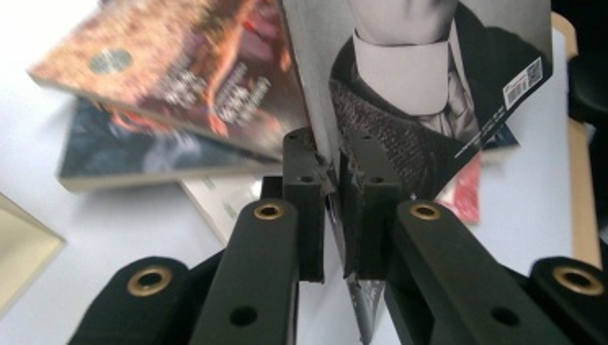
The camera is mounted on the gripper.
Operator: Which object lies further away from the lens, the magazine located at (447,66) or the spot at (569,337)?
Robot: magazine located at (447,66)
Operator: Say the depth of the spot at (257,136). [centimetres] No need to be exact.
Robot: 19
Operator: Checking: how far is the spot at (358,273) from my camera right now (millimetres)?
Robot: 89
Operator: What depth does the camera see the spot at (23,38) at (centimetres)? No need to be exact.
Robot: 25
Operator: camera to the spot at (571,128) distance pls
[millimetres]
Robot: 303
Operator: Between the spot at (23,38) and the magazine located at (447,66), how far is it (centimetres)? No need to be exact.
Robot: 29
